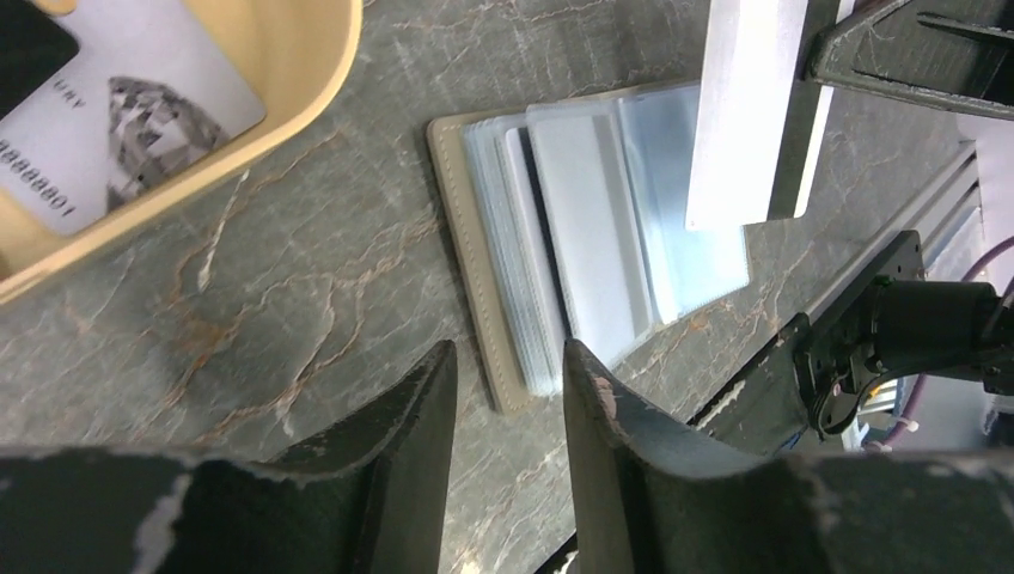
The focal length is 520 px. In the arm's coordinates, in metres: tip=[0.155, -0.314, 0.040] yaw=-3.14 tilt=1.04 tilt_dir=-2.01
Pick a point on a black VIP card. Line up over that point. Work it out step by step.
Black VIP card: pixel (36, 42)
Going straight down, the gripper lands at: (455, 345)
Gap right in the image ~ -0.104 m
Gap up in the image ~ 0.067 m
Image right, in the arm's axes = (cos(yaw), sin(yaw)) = (cos(-3.14), sin(-3.14)) = (-1.000, -0.002)
Image up, in the arm's axes = (-sin(yaw), cos(yaw)) = (0.002, -1.000)
Move = gap right * image right + gap up * image up = -0.104 * (-1.000, -0.002) + 0.067 * (0.002, -1.000) = (0.104, -0.067) m
Target = tip + move = (0.155, -0.314) + (0.104, -0.067) = (0.259, -0.381) m
Length of the move = sqrt(0.104**2 + (-0.067)**2) = 0.124 m
Lined up before moving (within 0.02 m)? 0.124 >= 0.02, so no
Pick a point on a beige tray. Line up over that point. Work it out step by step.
Beige tray: pixel (286, 41)
Going straight down, the gripper lands at: (455, 345)
Gap right in the image ~ -0.058 m
Gap up in the image ~ 0.080 m
Image right, in the arm's axes = (cos(yaw), sin(yaw)) = (cos(-3.14), sin(-3.14)) = (-1.000, -0.002)
Image up, in the arm's axes = (-sin(yaw), cos(yaw)) = (0.002, -1.000)
Move = gap right * image right + gap up * image up = -0.058 * (-1.000, -0.002) + 0.080 * (0.002, -1.000) = (0.058, -0.080) m
Target = tip + move = (0.155, -0.314) + (0.058, -0.080) = (0.213, -0.394) m
Length of the move = sqrt(0.058**2 + (-0.080)**2) = 0.099 m
Lined up before moving (within 0.02 m)? 0.099 >= 0.02, so no
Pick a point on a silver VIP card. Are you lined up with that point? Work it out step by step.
Silver VIP card: pixel (146, 104)
Going straight down, the gripper lands at: (455, 345)
Gap right in the image ~ -0.086 m
Gap up in the image ~ 0.060 m
Image right, in the arm's axes = (cos(yaw), sin(yaw)) = (cos(-3.14), sin(-3.14)) = (-1.000, -0.002)
Image up, in the arm's axes = (-sin(yaw), cos(yaw)) = (0.002, -1.000)
Move = gap right * image right + gap up * image up = -0.086 * (-1.000, -0.002) + 0.060 * (0.002, -1.000) = (0.086, -0.060) m
Target = tip + move = (0.155, -0.314) + (0.086, -0.060) = (0.241, -0.374) m
Length of the move = sqrt(0.086**2 + (-0.060)**2) = 0.105 m
Lined up (within 0.02 m)? 0.105 >= 0.02, so no
